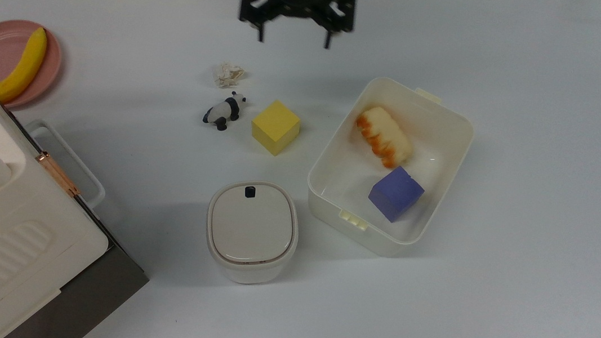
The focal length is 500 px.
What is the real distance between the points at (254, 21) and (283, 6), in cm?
5.9
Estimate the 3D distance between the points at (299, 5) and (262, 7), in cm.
9.3
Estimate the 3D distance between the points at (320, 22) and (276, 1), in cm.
6.1
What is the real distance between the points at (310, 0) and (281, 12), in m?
0.061
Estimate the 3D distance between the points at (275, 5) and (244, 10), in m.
0.041
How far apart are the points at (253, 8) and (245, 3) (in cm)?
3.4
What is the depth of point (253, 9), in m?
0.661
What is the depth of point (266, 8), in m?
0.647
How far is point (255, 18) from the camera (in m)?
0.661
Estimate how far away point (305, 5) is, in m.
0.584
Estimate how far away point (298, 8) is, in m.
0.628
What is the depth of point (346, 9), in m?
0.620
